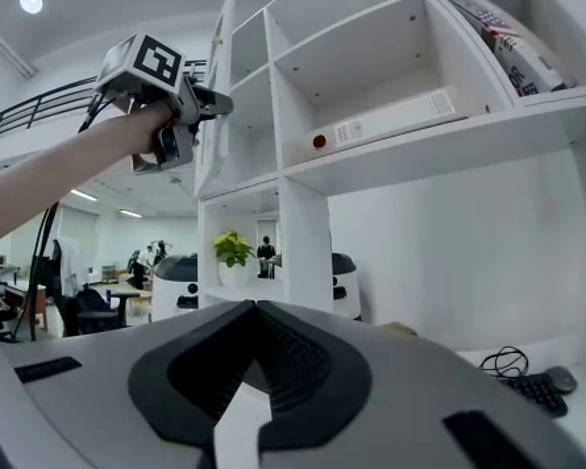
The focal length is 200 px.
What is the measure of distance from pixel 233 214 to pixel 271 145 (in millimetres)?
299

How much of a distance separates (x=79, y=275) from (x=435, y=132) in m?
1.825

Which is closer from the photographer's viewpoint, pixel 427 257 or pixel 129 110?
pixel 129 110

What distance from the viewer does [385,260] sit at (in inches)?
44.24

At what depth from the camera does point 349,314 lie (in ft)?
3.888

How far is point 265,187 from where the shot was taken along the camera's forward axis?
1.316 feet

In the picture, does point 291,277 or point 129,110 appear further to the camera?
point 291,277

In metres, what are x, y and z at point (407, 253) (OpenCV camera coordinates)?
(0.570, 0.105, 0.960)

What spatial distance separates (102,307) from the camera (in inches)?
38.57

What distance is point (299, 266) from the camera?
0.397 metres

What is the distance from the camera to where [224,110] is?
10.13 inches

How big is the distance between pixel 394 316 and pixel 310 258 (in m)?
0.887

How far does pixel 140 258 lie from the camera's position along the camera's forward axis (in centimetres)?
440.7

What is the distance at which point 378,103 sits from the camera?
491 mm

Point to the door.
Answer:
(223, 44)

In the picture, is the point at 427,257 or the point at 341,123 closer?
the point at 341,123

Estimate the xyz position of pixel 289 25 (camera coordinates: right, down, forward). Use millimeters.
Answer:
(19, -732, 485)

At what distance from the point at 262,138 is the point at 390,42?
0.527 meters
